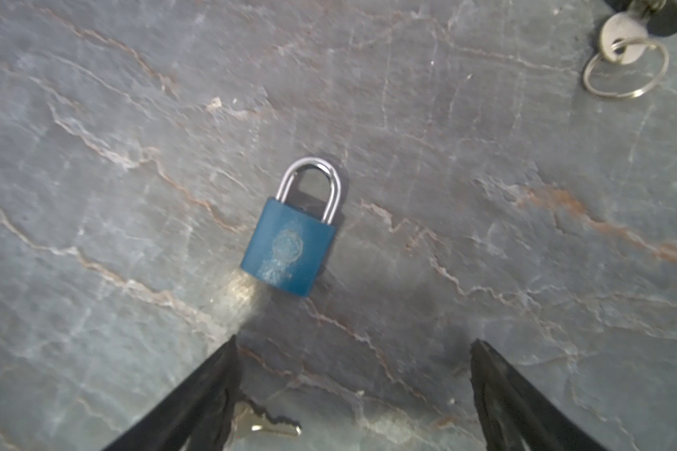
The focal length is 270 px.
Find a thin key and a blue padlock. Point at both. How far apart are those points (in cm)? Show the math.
Thin key: pixel (251, 422), depth ≈ 9.8 cm
Blue padlock: pixel (291, 240), depth ≈ 8.7 cm
Gap across the image ≈ 6.6 cm
Depth gap = 9.8 - 8.7 = 1.1 cm
Straight-line distance = √(gap across the image² + depth gap²) = √(6.6² + 1.1²) = 6.7 cm
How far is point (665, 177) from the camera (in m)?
0.10
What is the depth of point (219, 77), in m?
0.10
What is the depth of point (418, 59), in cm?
9.8
